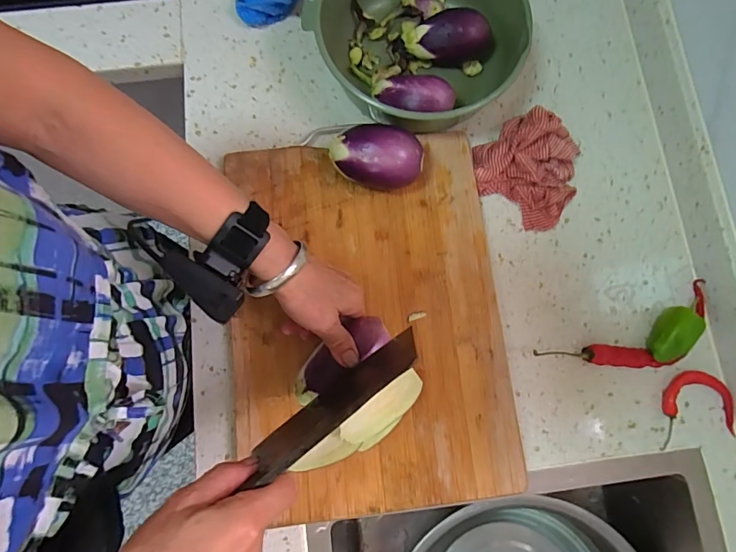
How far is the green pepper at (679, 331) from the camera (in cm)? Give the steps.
Edge pixels: (693, 308), (653, 359)
True size ≈ 7.1 cm
Size in the image = √((693 − 653)² + (359 − 308)²) = 65 px
Focal length ≈ 420 px
Distance = focal length × true size / size in the image = 420 × 7.1 / 65 = 45.9 cm
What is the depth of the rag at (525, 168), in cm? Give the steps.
Edge pixels: (535, 106), (534, 231)
True size ≈ 14.5 cm
Size in the image = √((535 − 534)² + (231 − 106)²) = 125 px
Distance = focal length × true size / size in the image = 420 × 14.5 / 125 = 48.7 cm
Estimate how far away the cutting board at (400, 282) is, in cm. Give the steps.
Edge pixels: (319, 147), (319, 523)
True size ≈ 41.3 cm
Size in the image = 523 − 147 = 376 px
Distance = focal length × true size / size in the image = 420 × 41.3 / 376 = 46.1 cm
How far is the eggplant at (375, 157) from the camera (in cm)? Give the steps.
Edge pixels: (328, 154), (423, 154)
True size ≈ 10.2 cm
Size in the image = 423 − 328 = 95 px
Distance = focal length × true size / size in the image = 420 × 10.2 / 95 = 45.1 cm
